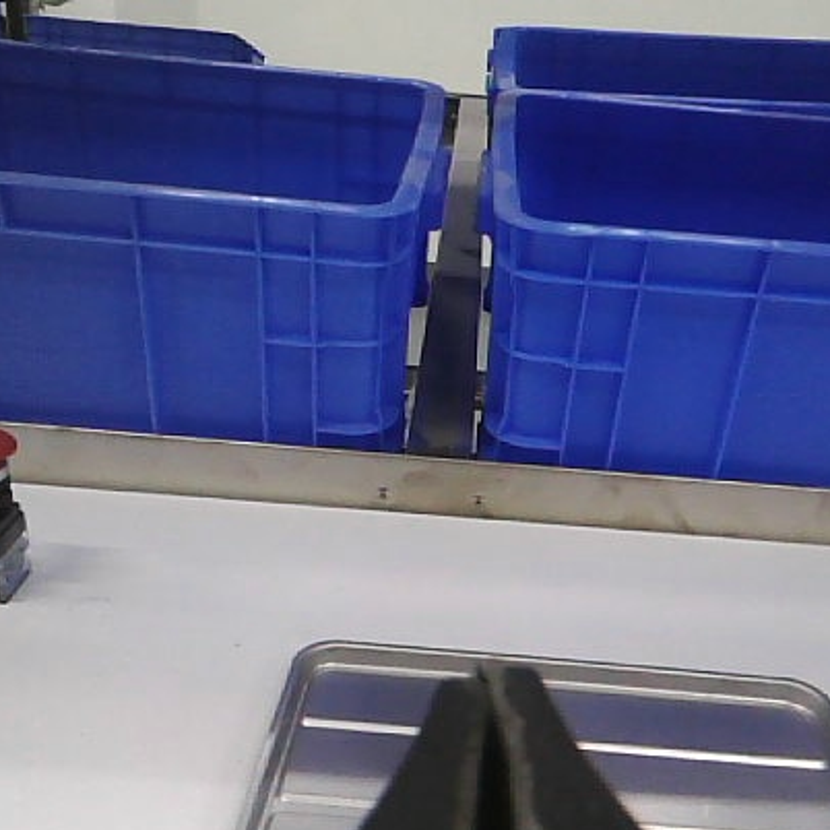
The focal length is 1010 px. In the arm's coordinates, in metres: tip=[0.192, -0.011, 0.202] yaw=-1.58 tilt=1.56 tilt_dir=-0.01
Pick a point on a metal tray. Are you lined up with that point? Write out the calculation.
Metal tray: pixel (740, 773)
Where the gripper would land if lowered straight down: below the picture
Error right in the picture ~ 0.119 m
Error up in the picture ~ 0.243 m
Picture right, in the arm's axes = (cos(yaw), sin(yaw)) = (cos(-1.58), sin(-1.58)) = (-0.009, -1.000)
Picture up, in the arm's axes = (-sin(yaw), cos(yaw)) = (1.000, -0.009)
Move = error right * picture right + error up * picture up = 0.119 * (-0.009, -1.000) + 0.243 * (1.000, -0.009) = (0.242, -0.121) m
New position = tip + move = (0.192, -0.011) + (0.242, -0.121) = (0.434, -0.132) m
Length of the move = sqrt(0.242**2 + (-0.121)**2) = 0.271 m
Lined up (within 0.02 m)? 0.271 >= 0.02, so no
